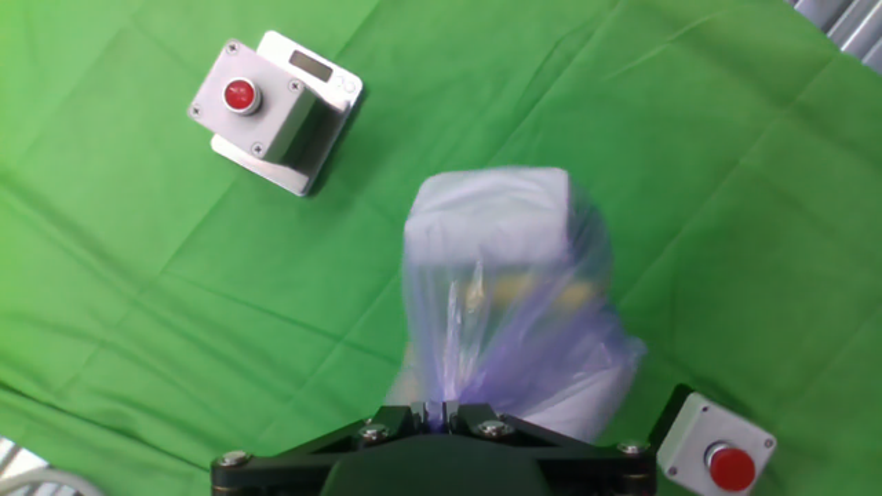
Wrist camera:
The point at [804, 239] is 0.000 m above the work surface.
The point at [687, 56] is 0.000 m above the work surface.
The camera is 0.599 m above the work surface.
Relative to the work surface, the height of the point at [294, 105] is 0.092 m.
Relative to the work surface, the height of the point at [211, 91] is 0.095 m.
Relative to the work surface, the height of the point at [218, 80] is 0.095 m.
